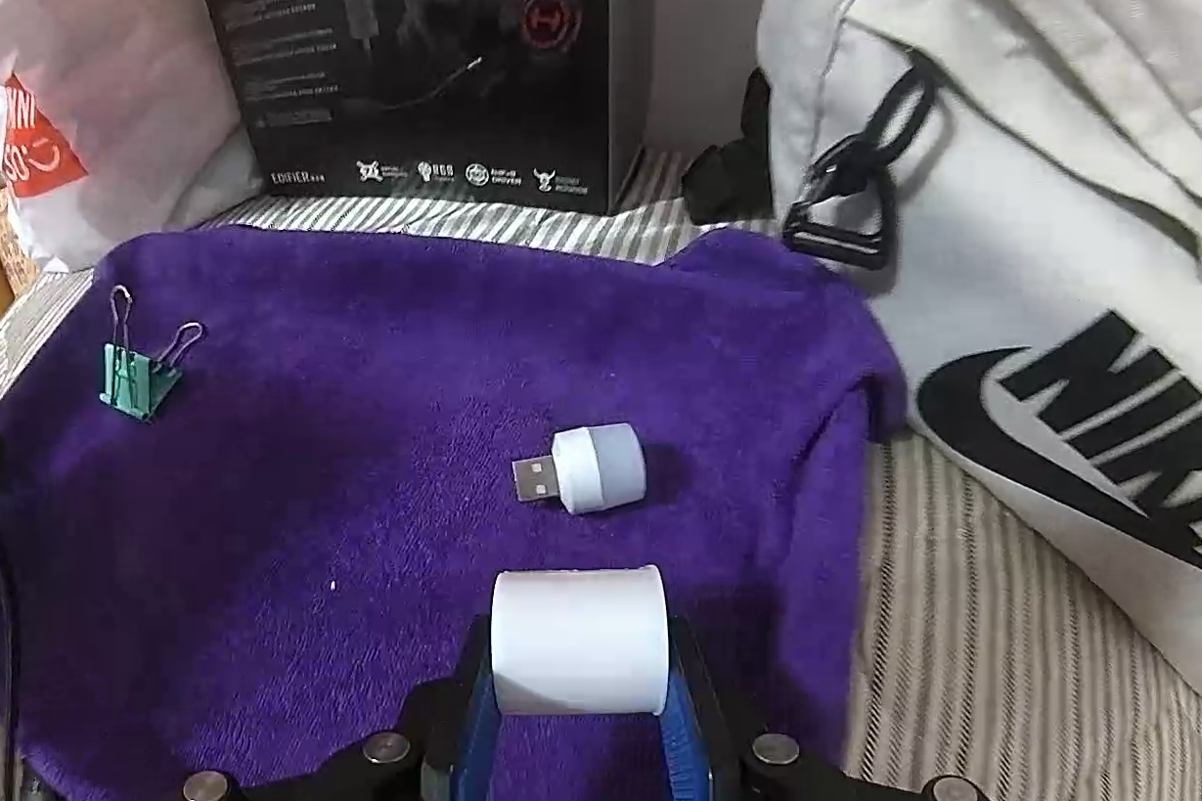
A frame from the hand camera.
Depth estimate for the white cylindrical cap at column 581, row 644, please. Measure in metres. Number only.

0.101

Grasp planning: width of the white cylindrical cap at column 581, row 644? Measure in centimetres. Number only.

3.1

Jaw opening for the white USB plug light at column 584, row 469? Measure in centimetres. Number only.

2.3

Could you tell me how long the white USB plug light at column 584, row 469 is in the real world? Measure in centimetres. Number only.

3.6

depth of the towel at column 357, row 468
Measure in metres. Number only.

0.184

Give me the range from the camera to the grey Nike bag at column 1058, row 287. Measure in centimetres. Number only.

10.9

